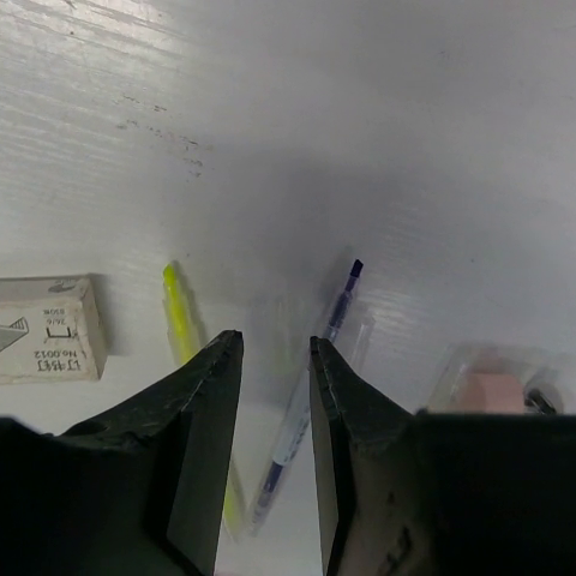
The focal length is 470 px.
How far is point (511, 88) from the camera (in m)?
0.137
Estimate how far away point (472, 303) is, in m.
0.174
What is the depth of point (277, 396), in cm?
18.5
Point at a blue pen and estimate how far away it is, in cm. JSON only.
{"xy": [334, 317], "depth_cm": 16.9}
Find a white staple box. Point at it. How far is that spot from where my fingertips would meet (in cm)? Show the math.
Where the fingertips would meet: at (272, 345), depth ≈ 14.9 cm
White staple box: at (5, 330), depth ≈ 13.9 cm
Ahead = object depth − fingertip depth = 13.9 − 14.9 = -1.0 cm
Right of the fingertips ≈ -7.9 cm
Down from the fingertips ≈ -0.5 cm
Distance = √(ahead² + right² + down²) = √((-1.0)² + (-7.9)² + (-0.5)²) = 8.0 cm
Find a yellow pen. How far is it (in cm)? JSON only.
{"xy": [185, 317], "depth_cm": 16.0}
